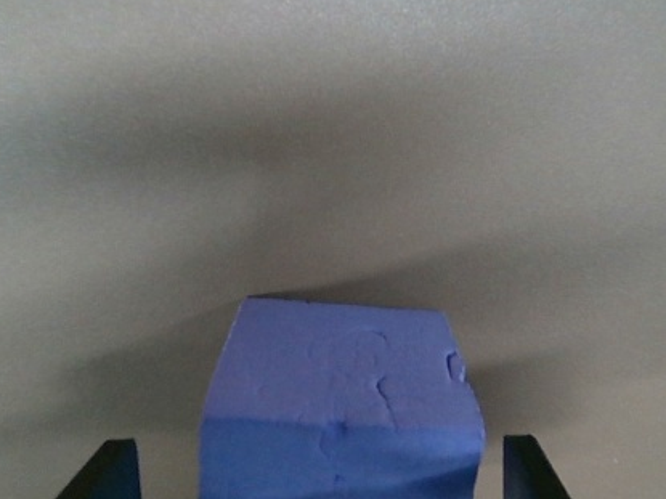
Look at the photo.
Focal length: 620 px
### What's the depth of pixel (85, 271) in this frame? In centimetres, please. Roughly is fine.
Around 18 cm.

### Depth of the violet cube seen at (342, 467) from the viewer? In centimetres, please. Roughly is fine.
Estimated at 13 cm.

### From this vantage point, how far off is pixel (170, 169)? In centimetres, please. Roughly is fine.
Depth: 17 cm.

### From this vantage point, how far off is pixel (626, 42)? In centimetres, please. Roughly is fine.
The depth is 15 cm.

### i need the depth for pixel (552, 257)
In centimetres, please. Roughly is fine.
Pixel (552, 257) sits about 17 cm away.

